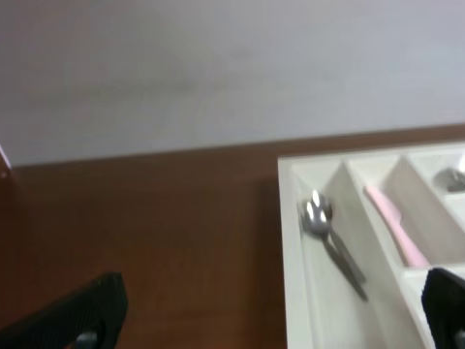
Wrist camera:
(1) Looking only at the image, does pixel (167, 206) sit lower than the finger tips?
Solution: No.
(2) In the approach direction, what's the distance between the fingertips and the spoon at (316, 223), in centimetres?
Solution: About 24.0 cm.
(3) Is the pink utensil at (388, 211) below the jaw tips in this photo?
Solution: No.
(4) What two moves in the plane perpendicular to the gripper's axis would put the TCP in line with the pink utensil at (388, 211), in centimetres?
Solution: Right: 14.2 cm / down: 14.6 cm.
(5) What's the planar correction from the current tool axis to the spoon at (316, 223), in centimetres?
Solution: Right: 4.6 cm / down: 14.4 cm.
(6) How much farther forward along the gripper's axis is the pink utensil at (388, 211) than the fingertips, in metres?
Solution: About 0.268 m.
